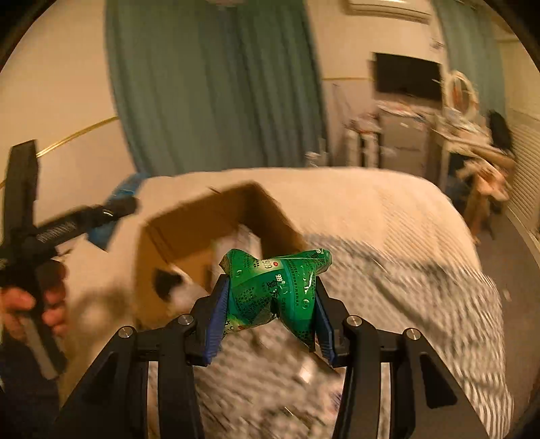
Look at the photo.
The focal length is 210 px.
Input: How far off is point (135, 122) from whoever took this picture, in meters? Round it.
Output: 0.99 m
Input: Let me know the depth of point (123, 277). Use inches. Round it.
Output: 16 in
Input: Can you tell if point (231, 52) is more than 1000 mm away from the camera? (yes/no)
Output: Yes
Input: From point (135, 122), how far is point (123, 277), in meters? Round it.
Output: 1.08 m
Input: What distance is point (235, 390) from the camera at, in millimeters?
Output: 255 mm
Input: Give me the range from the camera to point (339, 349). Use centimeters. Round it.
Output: 6 cm
